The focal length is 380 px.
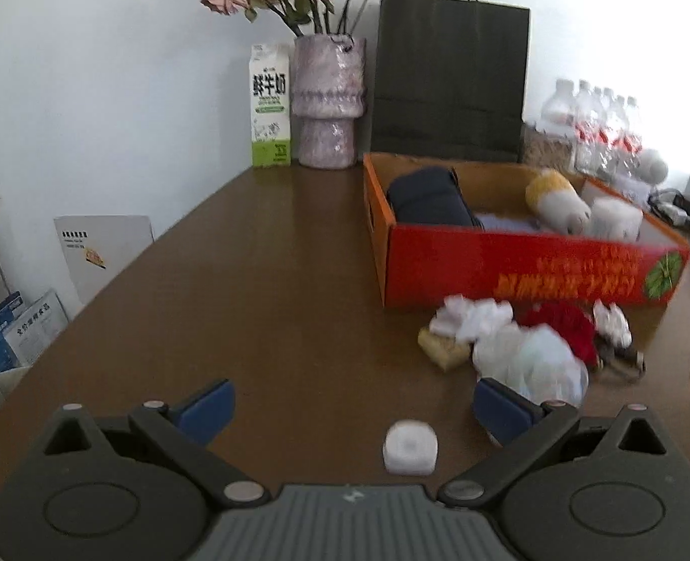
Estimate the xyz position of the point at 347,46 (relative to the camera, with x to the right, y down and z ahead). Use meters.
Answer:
(0.001, -0.381, 0.525)

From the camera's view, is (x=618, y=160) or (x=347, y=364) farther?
(x=618, y=160)

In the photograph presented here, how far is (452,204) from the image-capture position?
324 mm

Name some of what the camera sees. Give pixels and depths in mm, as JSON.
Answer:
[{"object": "red box", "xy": [520, 269], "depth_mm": 266}, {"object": "black bag", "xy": [452, 78], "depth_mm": 536}, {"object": "bench", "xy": [258, 304], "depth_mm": 296}]

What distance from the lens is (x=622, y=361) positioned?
0.752 feet

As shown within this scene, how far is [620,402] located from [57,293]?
1554mm

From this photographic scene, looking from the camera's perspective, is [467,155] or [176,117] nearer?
[467,155]

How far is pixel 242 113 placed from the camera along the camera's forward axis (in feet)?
2.37

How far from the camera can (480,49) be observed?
500mm

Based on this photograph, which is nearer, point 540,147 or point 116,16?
point 540,147

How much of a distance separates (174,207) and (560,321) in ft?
2.88

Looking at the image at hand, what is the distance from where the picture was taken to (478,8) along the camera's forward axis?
0.47 meters

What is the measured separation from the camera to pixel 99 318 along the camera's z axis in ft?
0.90

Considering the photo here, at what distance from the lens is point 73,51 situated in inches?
25.97

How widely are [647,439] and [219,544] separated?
95mm

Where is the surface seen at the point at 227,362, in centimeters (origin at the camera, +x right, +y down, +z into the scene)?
(-7.9, 5.5, 23.9)

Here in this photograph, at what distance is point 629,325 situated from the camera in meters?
0.27

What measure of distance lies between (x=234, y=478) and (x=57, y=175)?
121.2cm
